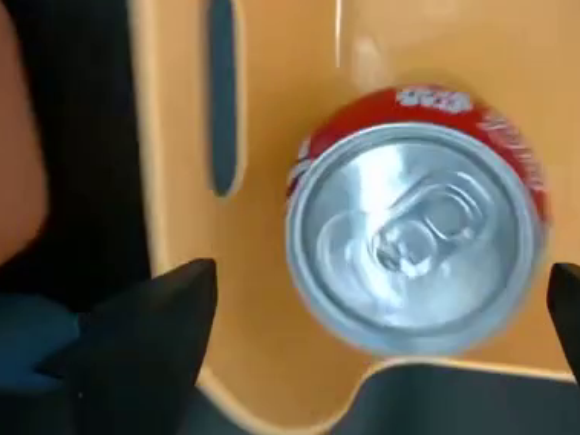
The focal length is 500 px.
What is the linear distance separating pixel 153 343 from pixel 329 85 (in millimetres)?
160

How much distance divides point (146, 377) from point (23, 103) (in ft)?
0.759

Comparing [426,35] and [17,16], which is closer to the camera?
[426,35]

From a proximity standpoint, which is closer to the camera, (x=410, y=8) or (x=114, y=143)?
(x=410, y=8)

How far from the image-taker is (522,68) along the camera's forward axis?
199 mm

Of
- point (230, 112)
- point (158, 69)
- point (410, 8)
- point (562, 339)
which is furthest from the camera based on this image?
point (230, 112)

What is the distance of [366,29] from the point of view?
0.697ft

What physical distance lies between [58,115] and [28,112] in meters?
0.016

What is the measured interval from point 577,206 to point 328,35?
0.440 ft

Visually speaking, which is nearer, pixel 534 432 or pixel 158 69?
pixel 158 69

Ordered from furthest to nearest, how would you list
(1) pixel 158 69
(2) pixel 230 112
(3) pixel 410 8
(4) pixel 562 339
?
1. (2) pixel 230 112
2. (3) pixel 410 8
3. (1) pixel 158 69
4. (4) pixel 562 339

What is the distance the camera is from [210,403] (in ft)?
0.995

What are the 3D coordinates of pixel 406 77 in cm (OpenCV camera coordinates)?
(5.2, -6.2, 21.4)

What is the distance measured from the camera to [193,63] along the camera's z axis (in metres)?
0.132

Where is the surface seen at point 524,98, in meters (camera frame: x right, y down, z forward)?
(0.101, -0.051, 0.203)

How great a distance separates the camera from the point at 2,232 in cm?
26.0

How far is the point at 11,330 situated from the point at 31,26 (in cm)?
14.8

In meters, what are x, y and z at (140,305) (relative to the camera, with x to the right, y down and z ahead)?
(-0.024, 0.014, 0.084)

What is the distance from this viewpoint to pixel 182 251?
136mm

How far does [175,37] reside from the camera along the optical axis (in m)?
0.124

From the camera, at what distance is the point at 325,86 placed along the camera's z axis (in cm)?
21.3

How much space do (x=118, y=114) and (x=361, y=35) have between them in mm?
128

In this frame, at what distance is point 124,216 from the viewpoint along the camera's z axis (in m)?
0.276
